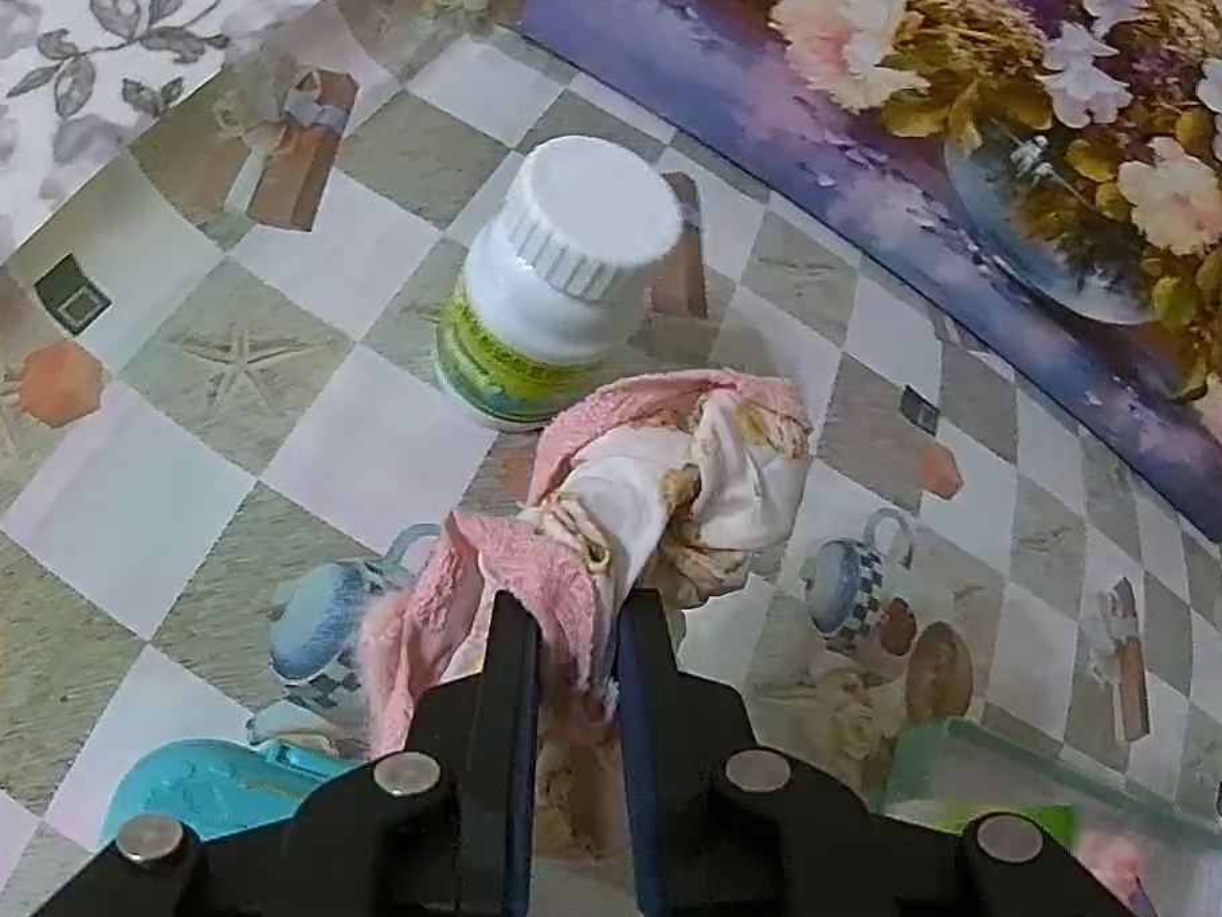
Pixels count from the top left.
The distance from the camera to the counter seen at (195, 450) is 25.6 cm.
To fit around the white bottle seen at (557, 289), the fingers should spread 5.5 cm.
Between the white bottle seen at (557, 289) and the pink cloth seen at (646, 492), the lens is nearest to the pink cloth.
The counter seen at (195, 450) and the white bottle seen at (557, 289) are 13.3 cm apart.
